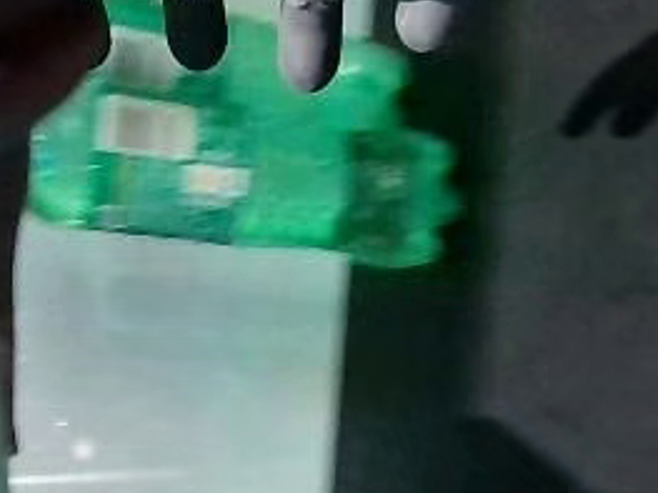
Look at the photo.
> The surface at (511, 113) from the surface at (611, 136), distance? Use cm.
about 3.8 centimeters
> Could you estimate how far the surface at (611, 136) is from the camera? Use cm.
about 25.3 centimeters
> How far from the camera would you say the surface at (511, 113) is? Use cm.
about 28.2 centimeters
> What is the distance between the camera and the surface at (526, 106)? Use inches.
about 10.9 inches
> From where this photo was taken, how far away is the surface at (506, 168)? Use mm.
about 281 millimeters
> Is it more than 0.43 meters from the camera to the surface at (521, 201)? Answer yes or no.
no
